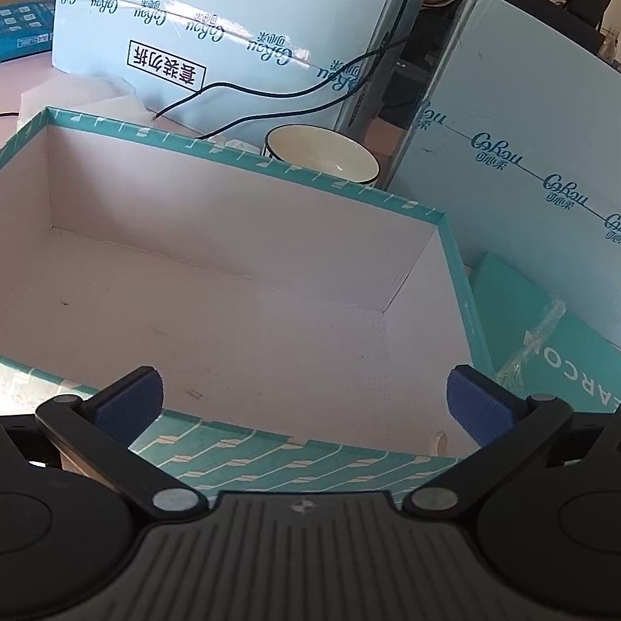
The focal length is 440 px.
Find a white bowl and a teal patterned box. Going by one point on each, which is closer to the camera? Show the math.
White bowl: at (326, 151), depth ≈ 43.1 cm
Teal patterned box: at (300, 308), depth ≈ 35.6 cm
Compare the depths: 35.6 < 43.1
Answer: teal patterned box
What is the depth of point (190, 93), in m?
0.482
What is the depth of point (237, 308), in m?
0.336
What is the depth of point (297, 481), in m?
0.173
